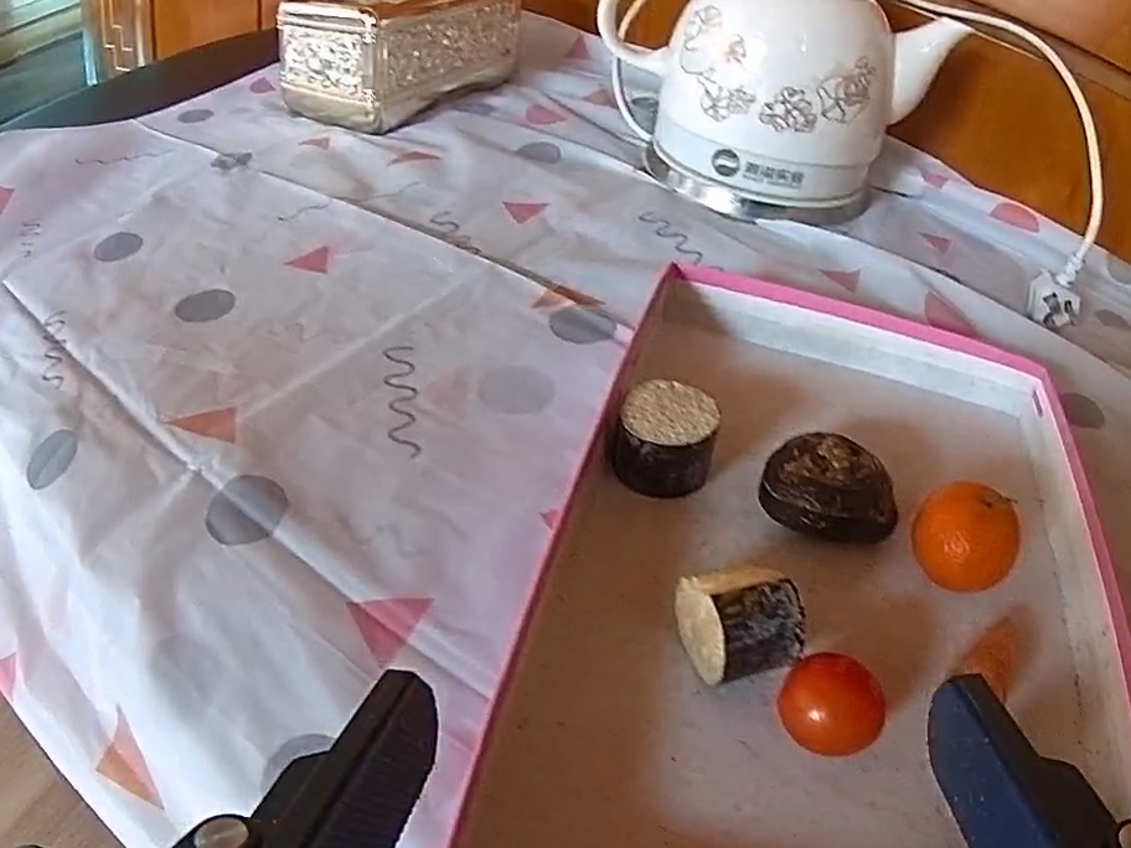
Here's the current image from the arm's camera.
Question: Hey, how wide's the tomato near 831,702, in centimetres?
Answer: around 2.8 cm

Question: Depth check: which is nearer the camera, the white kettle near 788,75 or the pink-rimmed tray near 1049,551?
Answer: the pink-rimmed tray

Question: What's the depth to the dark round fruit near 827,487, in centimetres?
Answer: around 25.1 cm

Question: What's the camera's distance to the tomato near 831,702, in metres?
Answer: around 0.193 m

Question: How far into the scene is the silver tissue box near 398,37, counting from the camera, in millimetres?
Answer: around 439 mm

